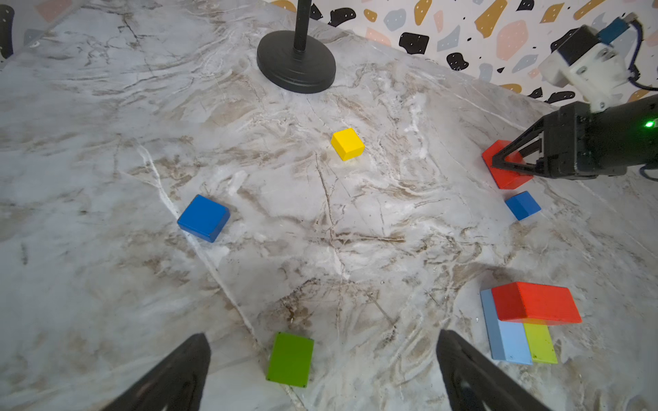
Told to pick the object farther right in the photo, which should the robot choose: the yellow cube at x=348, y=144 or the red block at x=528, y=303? the red block
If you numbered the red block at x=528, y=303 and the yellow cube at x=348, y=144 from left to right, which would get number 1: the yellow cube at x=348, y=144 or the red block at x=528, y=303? the yellow cube
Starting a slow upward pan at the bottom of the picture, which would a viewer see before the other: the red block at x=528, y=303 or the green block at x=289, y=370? the green block
